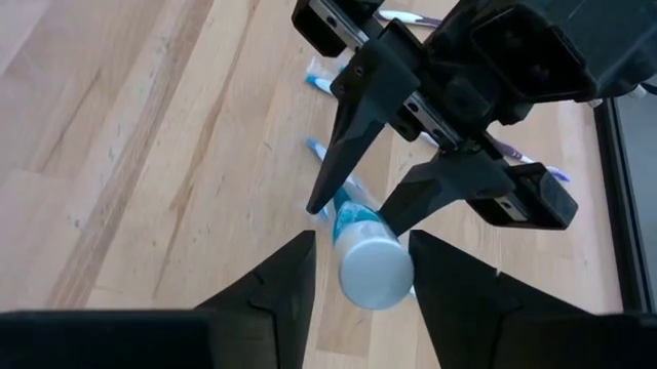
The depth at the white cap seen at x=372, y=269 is 9.9 centimeters.
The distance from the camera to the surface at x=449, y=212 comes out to 36.0 centimeters.
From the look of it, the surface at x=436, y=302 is 8.2 centimeters from the camera.
